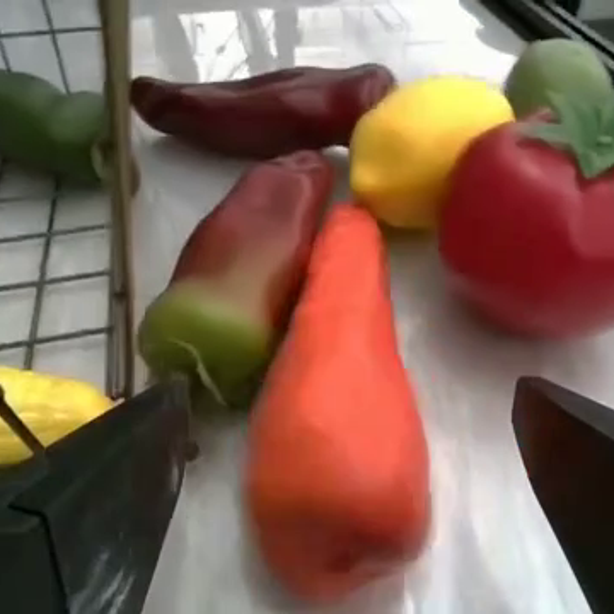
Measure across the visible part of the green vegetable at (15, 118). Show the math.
True size ≈ 3.8 cm
Endpoints: (5, 157), (28, 73)
Apparent size = √((28 − 5)² + (157 − 73)²) = 87 px
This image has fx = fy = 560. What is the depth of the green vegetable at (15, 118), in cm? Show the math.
Distance = focal length × true size / apparent size = 560 × 3.8 / 87 = 24.5 cm
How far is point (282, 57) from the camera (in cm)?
36.6
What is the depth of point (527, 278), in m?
0.152
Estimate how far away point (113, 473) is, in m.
0.073
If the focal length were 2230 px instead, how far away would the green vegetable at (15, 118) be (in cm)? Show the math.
Distance = focal length × true size / apparent size = 2230 × 3.8 / 87 = 97.4 cm
